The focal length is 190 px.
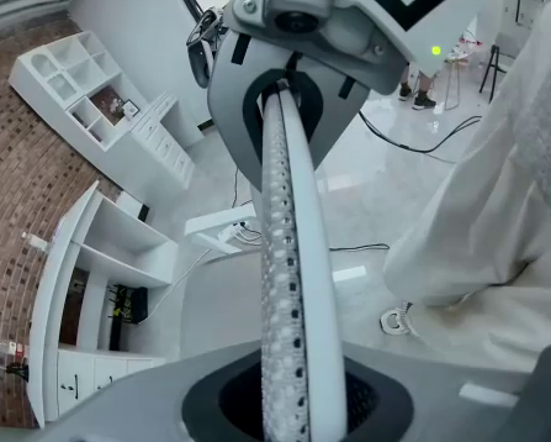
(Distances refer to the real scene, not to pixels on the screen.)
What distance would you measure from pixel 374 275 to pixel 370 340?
297mm

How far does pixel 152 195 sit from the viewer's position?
1782mm

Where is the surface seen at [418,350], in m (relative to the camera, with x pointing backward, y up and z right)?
(-0.532, -0.524, 0.592)

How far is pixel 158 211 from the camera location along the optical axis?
1.793 meters

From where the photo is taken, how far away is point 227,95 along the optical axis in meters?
0.097

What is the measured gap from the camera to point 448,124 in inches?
44.48

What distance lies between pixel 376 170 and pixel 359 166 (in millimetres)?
122

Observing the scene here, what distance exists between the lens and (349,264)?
33.66 inches

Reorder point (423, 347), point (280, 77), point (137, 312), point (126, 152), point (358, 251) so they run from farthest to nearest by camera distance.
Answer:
1. point (126, 152)
2. point (137, 312)
3. point (358, 251)
4. point (423, 347)
5. point (280, 77)

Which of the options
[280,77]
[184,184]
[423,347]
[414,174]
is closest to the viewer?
[280,77]

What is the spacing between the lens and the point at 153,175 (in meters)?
1.593

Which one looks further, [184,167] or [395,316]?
[184,167]

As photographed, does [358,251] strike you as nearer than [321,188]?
Yes

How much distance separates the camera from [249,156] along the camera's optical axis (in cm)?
12.4

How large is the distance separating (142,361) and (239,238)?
3.151 ft

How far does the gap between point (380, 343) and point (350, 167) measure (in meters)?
1.060

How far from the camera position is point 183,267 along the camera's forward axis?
4.149ft

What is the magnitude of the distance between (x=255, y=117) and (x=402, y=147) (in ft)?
4.784

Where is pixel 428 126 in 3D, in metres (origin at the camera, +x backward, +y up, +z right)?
(-1.177, 0.813, 1.210)

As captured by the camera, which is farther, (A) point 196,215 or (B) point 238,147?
(A) point 196,215

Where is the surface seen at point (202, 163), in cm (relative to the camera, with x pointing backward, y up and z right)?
(-195.2, 62.5, -78.2)

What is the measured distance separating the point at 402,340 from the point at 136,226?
5.448 feet

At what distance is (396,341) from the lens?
0.591m
